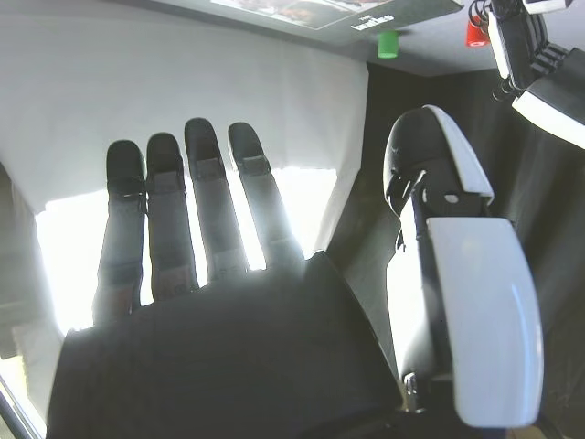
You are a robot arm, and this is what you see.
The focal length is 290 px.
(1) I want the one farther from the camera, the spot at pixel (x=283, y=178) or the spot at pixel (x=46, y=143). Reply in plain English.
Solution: Looks like the spot at pixel (x=283, y=178).
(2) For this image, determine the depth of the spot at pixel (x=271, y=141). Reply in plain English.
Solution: It's 0.537 m away.
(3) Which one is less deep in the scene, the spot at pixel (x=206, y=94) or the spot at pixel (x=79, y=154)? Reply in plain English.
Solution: The spot at pixel (x=79, y=154) sits closer.
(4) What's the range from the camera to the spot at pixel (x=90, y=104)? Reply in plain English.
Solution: It's 0.361 m away.
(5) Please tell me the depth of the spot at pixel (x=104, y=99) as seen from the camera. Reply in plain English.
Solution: Looks like 0.369 m.
